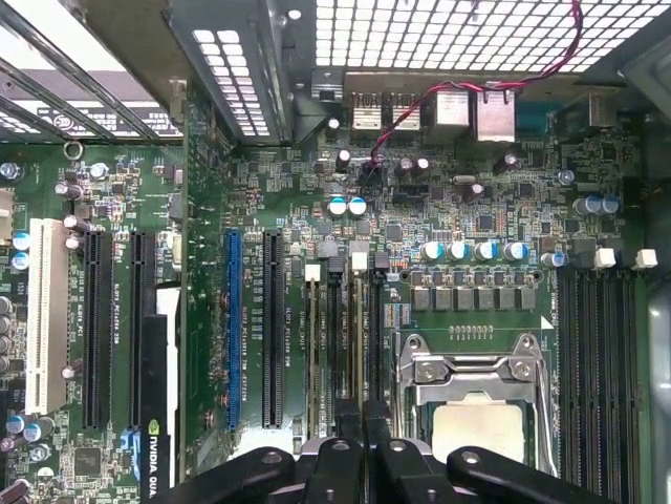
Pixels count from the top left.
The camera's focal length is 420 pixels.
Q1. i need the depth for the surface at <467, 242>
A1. 20.4 cm.

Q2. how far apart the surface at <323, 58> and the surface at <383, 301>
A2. 11.0 cm.

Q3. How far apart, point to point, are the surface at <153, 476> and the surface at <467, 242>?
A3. 16.2 cm.

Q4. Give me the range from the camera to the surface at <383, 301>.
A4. 20.0 cm.

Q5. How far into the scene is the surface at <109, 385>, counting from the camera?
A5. 19.3 cm.

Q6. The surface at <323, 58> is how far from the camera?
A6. 15.9 cm.

